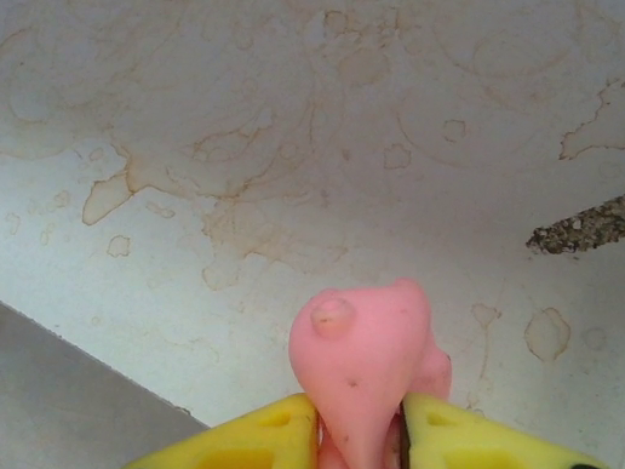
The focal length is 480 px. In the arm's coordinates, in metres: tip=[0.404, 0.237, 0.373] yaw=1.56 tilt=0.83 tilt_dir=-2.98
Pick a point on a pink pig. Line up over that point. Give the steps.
Pink pig: pixel (362, 389)
Going straight down, the gripper lands at: (358, 418)
Gap right in the image ≈ 0.004 m
Gap up in the image ≈ 0.005 m
Image right, in the arm's axes = (cos(yaw), sin(yaw)) = (cos(1.56), sin(1.56)) = (0.011, 1.000)
Image up, in the arm's axes = (-sin(yaw), cos(yaw)) = (-1.000, 0.011)
Move = gap right · image right + gap up · image up = 0.004 · (0.011, 1.000) + 0.005 · (-1.000, 0.011) = (-0.005, 0.004) m
Target = tip + move = (0.404, 0.237) + (-0.005, 0.004) = (0.399, 0.241) m
Distance to move = √((-0.005)² + 0.004²) = 0.006 m
Lined up already (within 0.02 m)? 0.006 < 0.02, so yes
